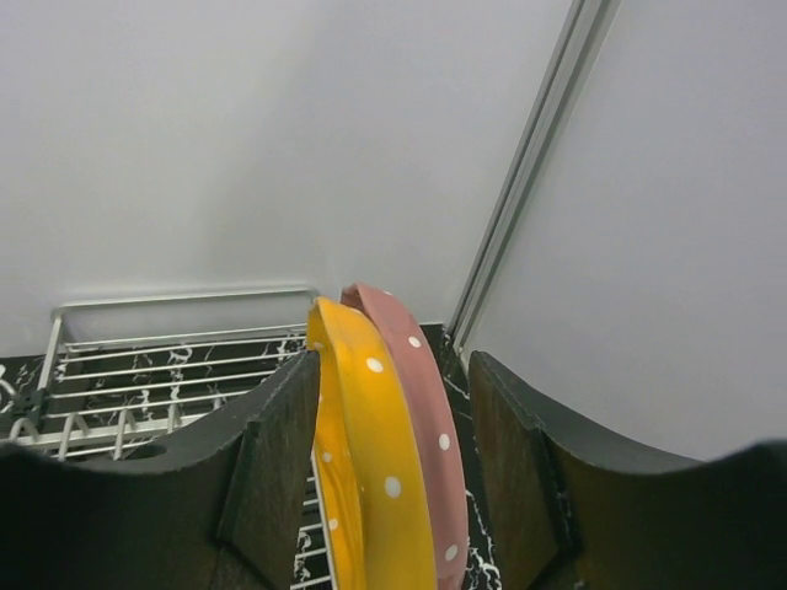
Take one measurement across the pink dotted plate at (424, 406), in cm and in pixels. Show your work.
Physical span ≈ 13.8 cm
Edge pixels: (374, 288), (466, 563)
Span in the image = √((466 − 374)² + (563 − 288)²) = 290 px
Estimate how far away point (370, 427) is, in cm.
16.7
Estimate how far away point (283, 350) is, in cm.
65.6
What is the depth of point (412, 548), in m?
0.16
